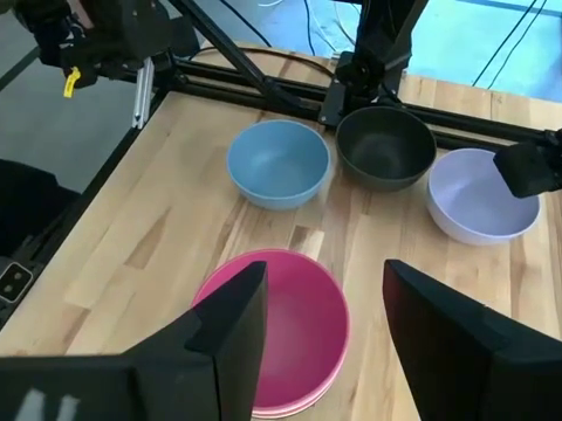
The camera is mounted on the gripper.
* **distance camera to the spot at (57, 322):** 49.2 centimetres.
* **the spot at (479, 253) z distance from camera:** 53.6 centimetres.
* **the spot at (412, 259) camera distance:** 53.3 centimetres.
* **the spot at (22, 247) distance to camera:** 50.6 centimetres.
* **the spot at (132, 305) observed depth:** 50.2 centimetres.
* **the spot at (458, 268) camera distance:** 52.4 centimetres.
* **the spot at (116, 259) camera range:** 54.1 centimetres.
